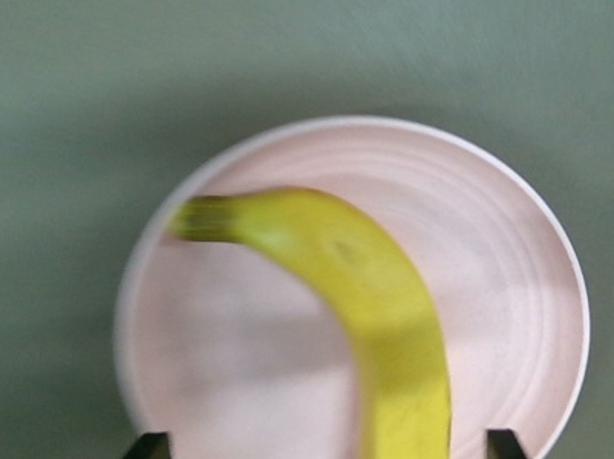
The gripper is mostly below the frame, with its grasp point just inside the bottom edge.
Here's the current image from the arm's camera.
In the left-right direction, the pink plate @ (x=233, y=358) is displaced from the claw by 5 centimeters left.
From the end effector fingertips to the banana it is 9 centimeters.
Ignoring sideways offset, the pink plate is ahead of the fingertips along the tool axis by 10 centimeters.
